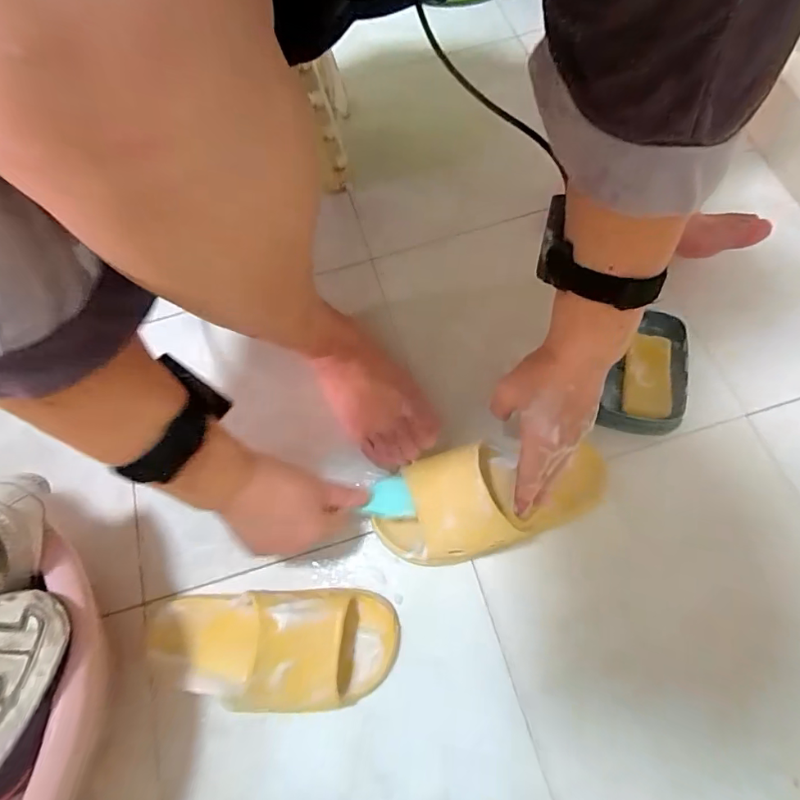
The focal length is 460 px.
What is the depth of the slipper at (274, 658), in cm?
41.9
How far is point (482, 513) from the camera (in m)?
0.398
